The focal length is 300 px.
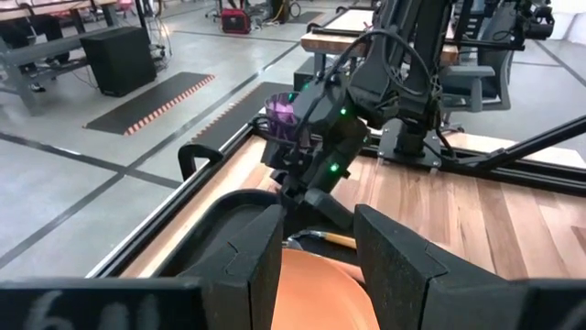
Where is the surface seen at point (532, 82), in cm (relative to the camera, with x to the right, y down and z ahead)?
(269.1, -96.9, 332.0)

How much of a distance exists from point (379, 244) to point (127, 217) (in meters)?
1.892

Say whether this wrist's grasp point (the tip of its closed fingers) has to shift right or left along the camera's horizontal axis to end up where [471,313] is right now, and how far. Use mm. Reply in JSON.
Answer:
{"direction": "right", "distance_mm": 19}

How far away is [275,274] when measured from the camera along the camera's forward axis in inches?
3.44

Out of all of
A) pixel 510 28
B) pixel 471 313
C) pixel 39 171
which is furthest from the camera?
pixel 39 171

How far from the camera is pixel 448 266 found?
0.207ft

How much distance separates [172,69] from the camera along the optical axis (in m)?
3.762

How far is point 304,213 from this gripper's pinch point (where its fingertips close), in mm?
300

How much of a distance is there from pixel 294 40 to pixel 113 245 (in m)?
4.380

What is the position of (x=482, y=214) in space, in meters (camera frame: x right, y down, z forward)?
(0.328, 0.083, 0.515)

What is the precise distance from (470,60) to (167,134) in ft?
7.414

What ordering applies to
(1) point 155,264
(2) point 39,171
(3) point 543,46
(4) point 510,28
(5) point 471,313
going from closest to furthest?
(5) point 471,313 → (1) point 155,264 → (4) point 510,28 → (2) point 39,171 → (3) point 543,46

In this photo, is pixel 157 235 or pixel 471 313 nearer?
pixel 471 313

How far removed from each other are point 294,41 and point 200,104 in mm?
2658

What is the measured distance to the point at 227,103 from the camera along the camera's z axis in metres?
2.959

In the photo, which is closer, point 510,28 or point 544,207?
point 544,207

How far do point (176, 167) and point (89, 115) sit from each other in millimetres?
1362

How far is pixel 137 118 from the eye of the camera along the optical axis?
2.700 meters

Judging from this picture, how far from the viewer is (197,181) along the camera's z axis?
56.8cm

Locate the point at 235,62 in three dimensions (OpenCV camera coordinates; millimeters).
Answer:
(-798, -1414, 3993)

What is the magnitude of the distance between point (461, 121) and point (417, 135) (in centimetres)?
230.0

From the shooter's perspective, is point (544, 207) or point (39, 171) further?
point (39, 171)

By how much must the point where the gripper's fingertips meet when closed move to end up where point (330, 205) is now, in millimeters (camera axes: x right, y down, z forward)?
(31, 25, 231)

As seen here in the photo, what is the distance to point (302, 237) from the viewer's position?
469mm

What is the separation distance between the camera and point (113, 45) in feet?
9.469

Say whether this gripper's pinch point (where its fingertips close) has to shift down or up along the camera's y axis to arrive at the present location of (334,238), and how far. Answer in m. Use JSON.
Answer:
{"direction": "down", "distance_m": 0.090}

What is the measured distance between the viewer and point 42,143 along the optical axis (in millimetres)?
2343
